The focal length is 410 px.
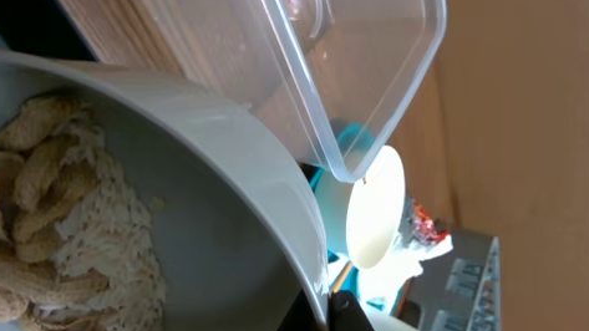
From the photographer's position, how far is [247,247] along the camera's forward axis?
0.414 feet

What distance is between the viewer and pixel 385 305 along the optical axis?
507mm

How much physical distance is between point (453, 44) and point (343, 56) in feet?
0.932

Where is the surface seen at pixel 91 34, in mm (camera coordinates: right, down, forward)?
(-97, -63, 201)

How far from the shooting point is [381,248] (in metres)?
0.415

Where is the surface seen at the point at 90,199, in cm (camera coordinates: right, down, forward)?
(-5.8, 1.0, 11.9)

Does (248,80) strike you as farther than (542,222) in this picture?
No

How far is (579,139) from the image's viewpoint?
0.550 meters

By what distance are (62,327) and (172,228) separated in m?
0.043

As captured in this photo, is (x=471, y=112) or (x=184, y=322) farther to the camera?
(x=471, y=112)

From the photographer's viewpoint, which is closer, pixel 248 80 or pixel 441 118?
pixel 248 80

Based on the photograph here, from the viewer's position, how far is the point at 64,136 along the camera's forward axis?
114 mm

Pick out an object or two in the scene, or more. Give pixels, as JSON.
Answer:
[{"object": "rice-and-nut scraps", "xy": [39, 237]}]

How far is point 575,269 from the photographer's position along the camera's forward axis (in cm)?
74.2

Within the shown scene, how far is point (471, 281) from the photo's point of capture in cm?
62.3

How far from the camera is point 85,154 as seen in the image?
117 millimetres

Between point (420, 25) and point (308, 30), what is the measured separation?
91 mm

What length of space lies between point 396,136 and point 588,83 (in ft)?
0.846
